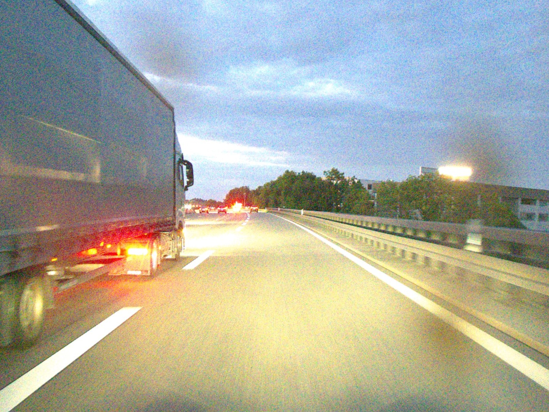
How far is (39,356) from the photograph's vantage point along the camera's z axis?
19.7 ft

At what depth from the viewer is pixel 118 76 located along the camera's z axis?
9.92 m

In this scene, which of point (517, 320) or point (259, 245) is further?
point (259, 245)

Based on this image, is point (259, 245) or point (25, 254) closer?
point (25, 254)

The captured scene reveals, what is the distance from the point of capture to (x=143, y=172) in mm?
11555

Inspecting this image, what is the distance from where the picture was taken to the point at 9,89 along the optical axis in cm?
570

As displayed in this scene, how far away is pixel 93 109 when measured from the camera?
8.50 metres

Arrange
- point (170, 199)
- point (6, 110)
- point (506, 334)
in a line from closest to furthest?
point (6, 110), point (506, 334), point (170, 199)

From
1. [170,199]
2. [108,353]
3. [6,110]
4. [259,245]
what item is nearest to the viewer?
[6,110]

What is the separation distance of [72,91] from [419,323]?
17.2 ft

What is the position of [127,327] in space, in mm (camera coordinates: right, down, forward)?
(-1819, 1437, 7320)

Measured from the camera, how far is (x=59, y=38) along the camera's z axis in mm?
7046

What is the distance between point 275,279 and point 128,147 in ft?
12.9

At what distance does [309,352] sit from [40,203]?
3304mm

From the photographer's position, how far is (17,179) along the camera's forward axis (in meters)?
5.91

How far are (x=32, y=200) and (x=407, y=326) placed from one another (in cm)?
461

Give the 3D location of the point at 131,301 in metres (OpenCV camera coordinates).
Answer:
(-2.26, 1.44, 9.35)

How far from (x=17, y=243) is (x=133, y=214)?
4961 mm

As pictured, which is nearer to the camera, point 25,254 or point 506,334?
point 25,254

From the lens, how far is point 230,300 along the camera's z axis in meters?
9.40

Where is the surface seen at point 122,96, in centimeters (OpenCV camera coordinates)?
(-263, -179, 1022)

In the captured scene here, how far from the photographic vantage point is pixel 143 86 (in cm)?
1172

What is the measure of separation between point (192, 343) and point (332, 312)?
8.30ft
